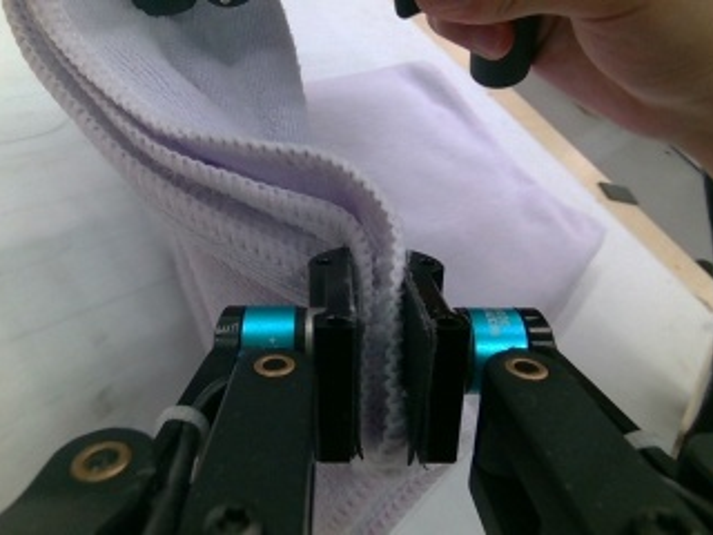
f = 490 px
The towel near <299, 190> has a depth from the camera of 0.099 m.
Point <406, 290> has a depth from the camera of 0.090 m.
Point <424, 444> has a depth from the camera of 0.080 m.
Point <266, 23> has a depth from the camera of 0.155 m.
